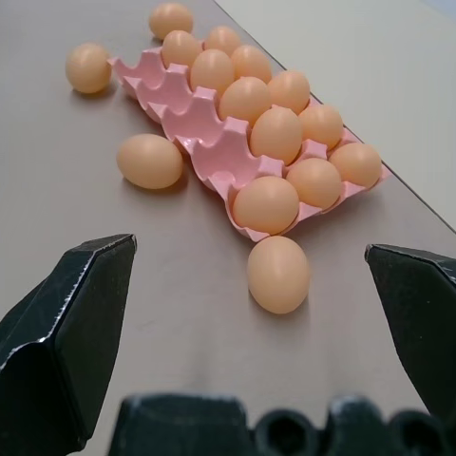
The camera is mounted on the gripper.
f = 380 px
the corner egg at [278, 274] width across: 0.04m
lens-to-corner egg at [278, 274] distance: 0.21m
